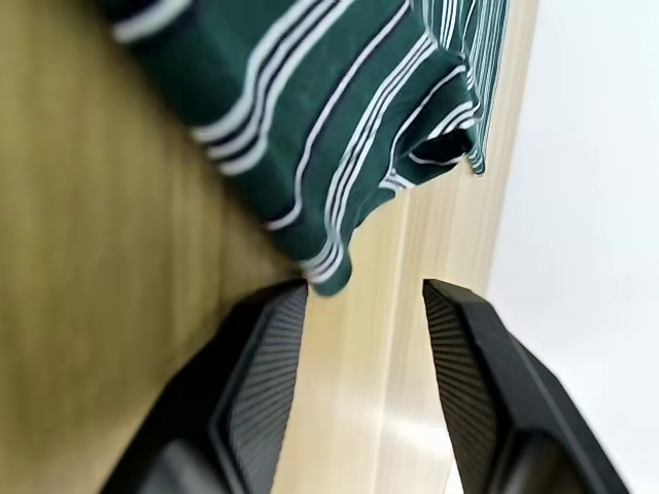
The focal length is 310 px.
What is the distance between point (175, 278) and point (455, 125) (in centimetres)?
13.2

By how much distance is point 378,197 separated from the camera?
12.2 centimetres

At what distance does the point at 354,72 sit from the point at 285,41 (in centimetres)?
2.3

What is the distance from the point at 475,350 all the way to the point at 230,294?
0.062m

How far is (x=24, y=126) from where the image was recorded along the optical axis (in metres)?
0.050

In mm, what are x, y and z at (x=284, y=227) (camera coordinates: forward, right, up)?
(87, -14, 10)

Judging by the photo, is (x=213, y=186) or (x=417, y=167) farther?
(x=417, y=167)

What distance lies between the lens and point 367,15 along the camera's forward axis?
0.087 m

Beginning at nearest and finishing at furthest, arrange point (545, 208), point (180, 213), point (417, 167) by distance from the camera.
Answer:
point (180, 213), point (417, 167), point (545, 208)

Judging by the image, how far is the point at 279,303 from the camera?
0.077 meters

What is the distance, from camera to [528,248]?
1.871 feet

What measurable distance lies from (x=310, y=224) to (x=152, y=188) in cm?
3.9

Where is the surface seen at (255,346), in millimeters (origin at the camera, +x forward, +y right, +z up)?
(63, -16, -17)

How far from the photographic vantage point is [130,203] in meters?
0.064

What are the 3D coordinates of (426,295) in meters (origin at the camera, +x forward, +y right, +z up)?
(0.096, 0.029, -0.010)

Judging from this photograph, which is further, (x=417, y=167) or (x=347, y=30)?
(x=417, y=167)

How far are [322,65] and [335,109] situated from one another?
0.036 ft

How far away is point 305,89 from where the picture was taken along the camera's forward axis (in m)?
0.079

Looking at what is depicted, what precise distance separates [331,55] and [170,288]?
7.1 centimetres

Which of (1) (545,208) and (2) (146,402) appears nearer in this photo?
(2) (146,402)

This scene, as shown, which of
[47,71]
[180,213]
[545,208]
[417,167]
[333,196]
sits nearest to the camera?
[47,71]

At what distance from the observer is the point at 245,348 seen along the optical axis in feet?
0.207

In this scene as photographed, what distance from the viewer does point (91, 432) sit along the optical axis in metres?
0.066
